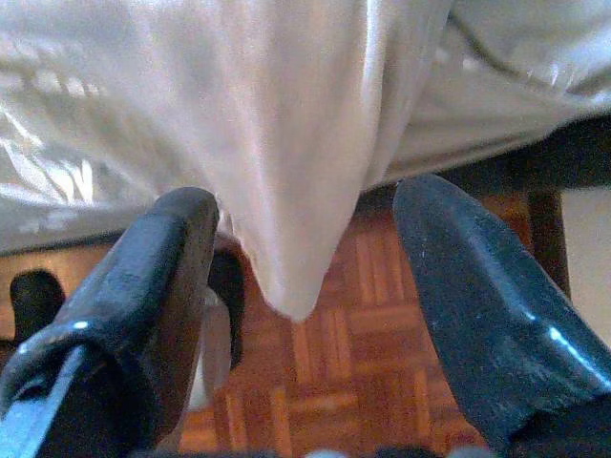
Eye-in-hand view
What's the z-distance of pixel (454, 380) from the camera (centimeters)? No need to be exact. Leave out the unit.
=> 7
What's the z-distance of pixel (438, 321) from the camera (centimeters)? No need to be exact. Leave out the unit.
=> 8
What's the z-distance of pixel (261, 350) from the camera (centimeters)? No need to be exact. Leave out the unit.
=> 71
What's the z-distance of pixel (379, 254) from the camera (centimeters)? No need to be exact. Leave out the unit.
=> 72
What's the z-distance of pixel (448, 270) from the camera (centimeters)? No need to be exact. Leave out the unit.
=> 7
